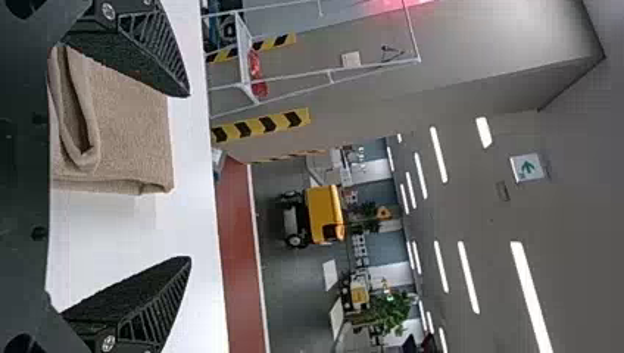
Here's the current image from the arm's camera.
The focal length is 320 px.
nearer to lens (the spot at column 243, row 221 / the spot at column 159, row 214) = the spot at column 159, row 214
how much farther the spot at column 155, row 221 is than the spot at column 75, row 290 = 0.13 m
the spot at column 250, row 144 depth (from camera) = 2.64 m
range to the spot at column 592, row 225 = 2.38 m
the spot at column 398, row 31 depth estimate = 2.29 m
